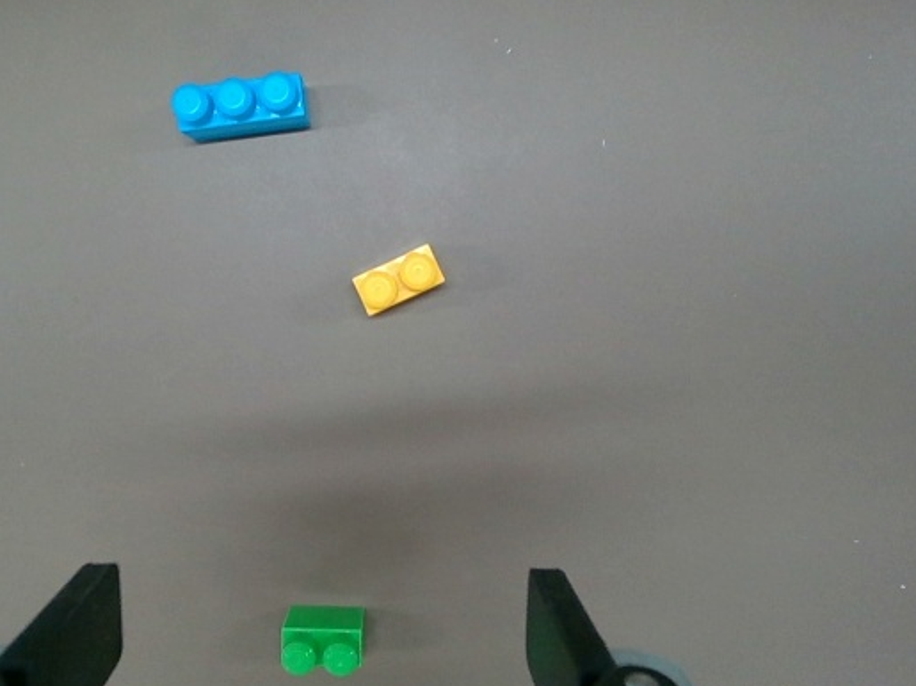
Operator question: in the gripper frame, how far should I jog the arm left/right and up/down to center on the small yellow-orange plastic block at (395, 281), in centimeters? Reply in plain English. The in-plane displacement from the gripper axis to the small yellow-orange plastic block at (395, 281) amounts to 2.7 cm to the right and 6.0 cm up.
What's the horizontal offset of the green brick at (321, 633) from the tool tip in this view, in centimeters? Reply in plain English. In the left-right direction, the green brick at (321, 633) is displaced from the claw by 3.0 cm to the left.
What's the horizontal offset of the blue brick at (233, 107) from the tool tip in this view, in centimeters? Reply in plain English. In the left-right direction, the blue brick at (233, 107) is displaced from the claw by 8.9 cm to the left.
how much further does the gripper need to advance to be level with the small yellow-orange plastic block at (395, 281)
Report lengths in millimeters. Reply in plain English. The along-axis distance from the fingertips to the small yellow-orange plastic block at (395, 281) works out to 348 mm.
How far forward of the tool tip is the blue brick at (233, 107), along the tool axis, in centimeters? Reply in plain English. Looking down the gripper's axis, the fingertips are behind the blue brick at (233, 107) by 34.5 cm.
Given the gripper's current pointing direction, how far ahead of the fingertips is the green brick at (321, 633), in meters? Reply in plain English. Measured along the approach axis, the fingertips are short of the green brick at (321, 633) by 0.347 m.
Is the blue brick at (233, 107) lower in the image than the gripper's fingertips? No.
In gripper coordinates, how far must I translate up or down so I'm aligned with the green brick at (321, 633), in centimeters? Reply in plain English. The up/down move of the end effector in its own frame that lines it up with the green brick at (321, 633) is 21.0 cm down.
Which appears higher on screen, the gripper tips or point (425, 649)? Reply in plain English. In the image, the gripper tips appear higher than point (425, 649).
